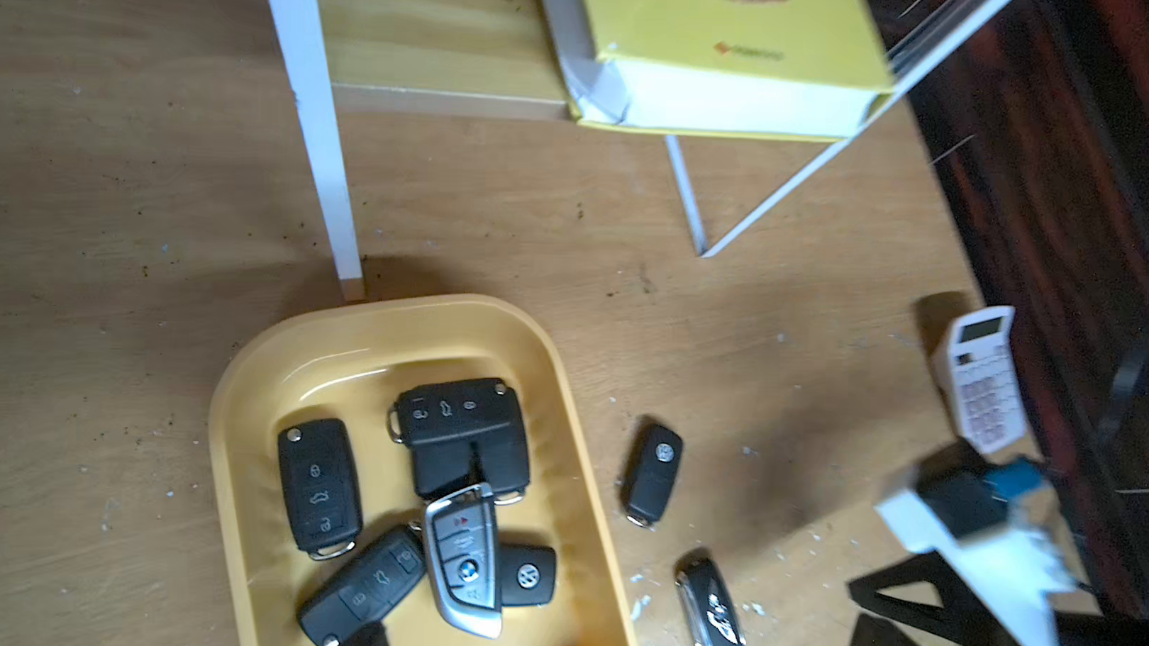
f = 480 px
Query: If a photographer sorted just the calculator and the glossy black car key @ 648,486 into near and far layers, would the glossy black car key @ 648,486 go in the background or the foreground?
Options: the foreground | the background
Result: the foreground
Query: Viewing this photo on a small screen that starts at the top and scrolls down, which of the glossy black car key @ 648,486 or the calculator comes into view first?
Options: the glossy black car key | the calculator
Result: the calculator
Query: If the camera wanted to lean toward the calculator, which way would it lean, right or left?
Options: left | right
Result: right
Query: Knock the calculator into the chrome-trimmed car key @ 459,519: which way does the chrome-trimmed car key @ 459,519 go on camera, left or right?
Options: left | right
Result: left
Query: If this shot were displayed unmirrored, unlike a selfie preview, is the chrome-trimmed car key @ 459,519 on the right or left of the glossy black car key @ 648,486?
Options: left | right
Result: left
